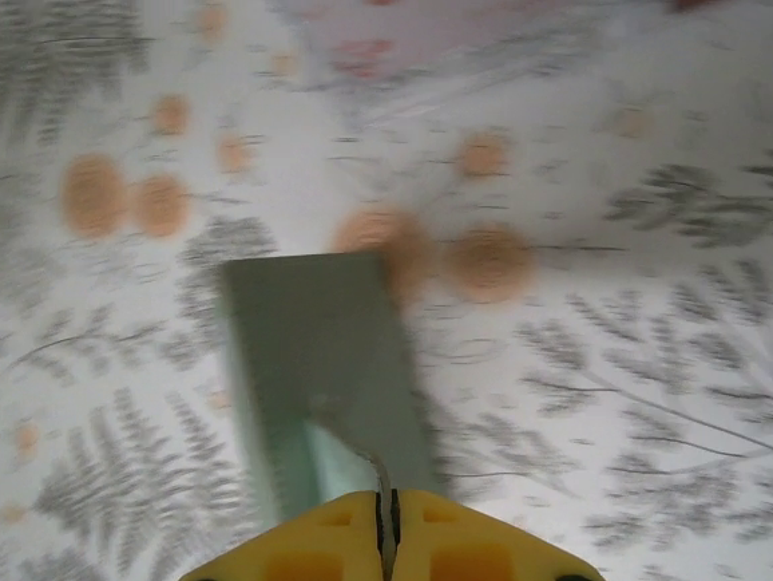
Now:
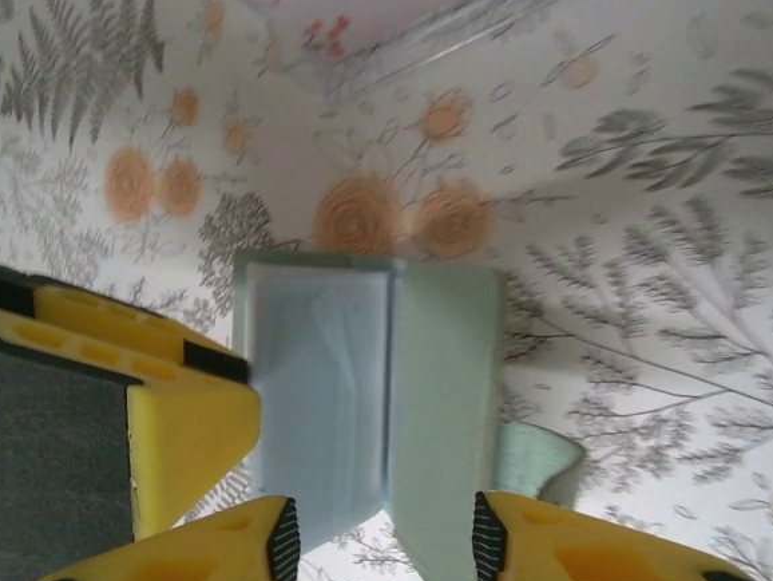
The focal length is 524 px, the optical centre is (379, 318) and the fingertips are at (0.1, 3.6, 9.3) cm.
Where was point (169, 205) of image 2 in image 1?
[144, 224]
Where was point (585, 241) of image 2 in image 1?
[632, 295]
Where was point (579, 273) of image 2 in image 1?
[625, 327]
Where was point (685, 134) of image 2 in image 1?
[739, 195]
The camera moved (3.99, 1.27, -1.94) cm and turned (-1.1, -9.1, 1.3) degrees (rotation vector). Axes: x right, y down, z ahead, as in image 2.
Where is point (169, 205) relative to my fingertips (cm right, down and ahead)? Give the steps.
In image 1: (144, 224)
Lens distortion: small
Without the rotation = (144, 224) rotated by (1.1, 9.1, -1.3) degrees = (235, 223)
Disparity in x = 235 - 169 = 66 px
Pixels from centre = 235 - 379 = -144 px
Depth = (focal length * move right - pixels from centre * move ahead) / disparity = (524 * 3.99 - (-144) * (-1.94)) / 66 = (2090.76 - 279.36) / 66 = 1811.4 / 66 = 27.4 cm
Right of the camera = (x - centre x) * depth / focal length = (169 - 379) * 27.4 / 524 = -11.0 cm
Down from the camera = (y - centre y) * depth / focal length = (205 - 318) * 27.4 / 524 = -5.9 cm
From the fingertips = (right, down, depth) - fingertips = (-11.0, -5.9, 27.4) - (0.1, 3.6, 9.3) = (-11.1, -9.5, 18.1) cm
Would the fingertips close on that exact spot? no
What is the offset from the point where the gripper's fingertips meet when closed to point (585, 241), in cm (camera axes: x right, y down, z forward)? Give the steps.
In image 1: (632, 295)
Lens distortion: small
Without the rotation = (632, 295) rotated by (1.1, 9.1, -1.3) degrees = (744, 275)
Disparity in x = 744 - 585 = 159 px
Pixels from centre = 744 - 379 = 365 px
Depth = (focal length * move right - pixels from centre * move ahead) / disparity = (524 * 3.99 - 365 * (-1.94)) / 159 = (2090.76 - (-708.1)) / 159 = 2798.86 / 159 = 17.6 cm
Right of the camera = (x - centre x) * depth / focal length = (585 - 379) * 17.6 / 524 = 6.9 cm
Down from the camera = (y - centre y) * depth / focal length = (241 - 318) * 17.6 / 524 = -2.6 cm
From the fingertips = (right, down, depth) - fingertips = (6.9, -2.6, 17.6) - (0.1, 3.6, 9.3) = (6.8, -6.2, 8.3) cm
Would the fingertips close on that exact spot? no
